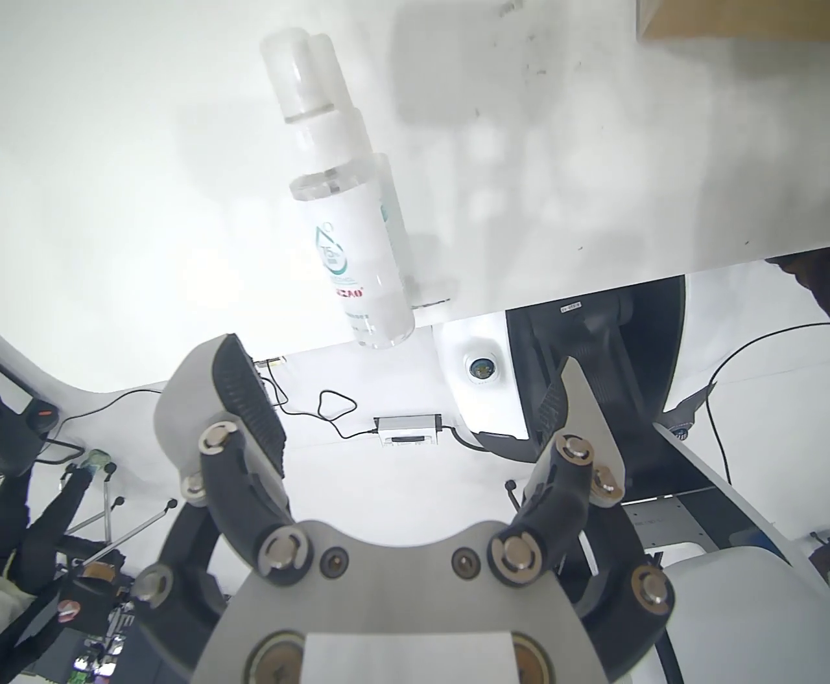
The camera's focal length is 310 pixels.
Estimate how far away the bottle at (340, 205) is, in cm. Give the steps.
Physical span ~ 14.6 cm
Edges: (298, 29), (374, 348)
Span in pixels = sqrt((374 - 298)**2 + (348 - 29)**2) = 328 px
Distance = focal length * physical span / span in pixels = 310 * 14.6 / 328 = 13.8 cm
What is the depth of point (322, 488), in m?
1.65
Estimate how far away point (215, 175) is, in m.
0.15
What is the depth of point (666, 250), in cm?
17.4
